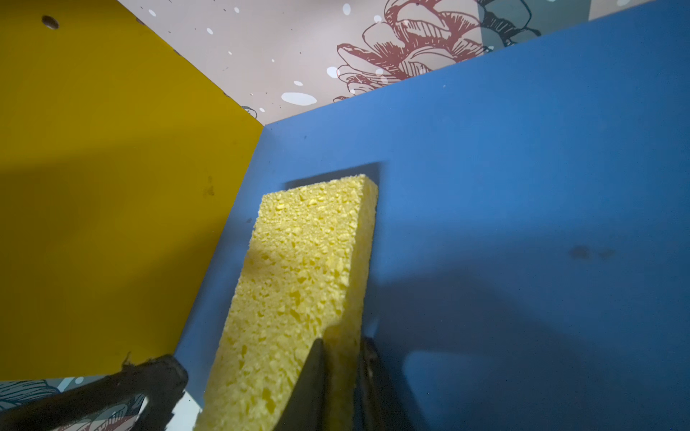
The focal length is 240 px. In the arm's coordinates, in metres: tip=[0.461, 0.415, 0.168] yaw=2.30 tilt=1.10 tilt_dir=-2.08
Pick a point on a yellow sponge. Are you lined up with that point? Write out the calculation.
Yellow sponge: at (298, 300)
Going straight down, the gripper lands at: (344, 351)
Error right in the picture ~ -0.019 m
Error up in the picture ~ 0.018 m
Picture right, in the arm's axes = (cos(yaw), sin(yaw)) = (cos(2.30), sin(2.30)) = (-0.666, 0.746)
Picture up, in the arm's axes = (-sin(yaw), cos(yaw)) = (-0.746, -0.666)
Move = error right * picture right + error up * picture up = -0.019 * (-0.666, 0.746) + 0.018 * (-0.746, -0.666) = (-0.001, -0.026) m
Target = tip + move = (0.461, 0.415) + (-0.001, -0.026) = (0.460, 0.389) m
Distance to move = sqrt((-0.001)**2 + (-0.026)**2) = 0.026 m
Lined up (within 0.02 m)? 0.026 >= 0.02, so no
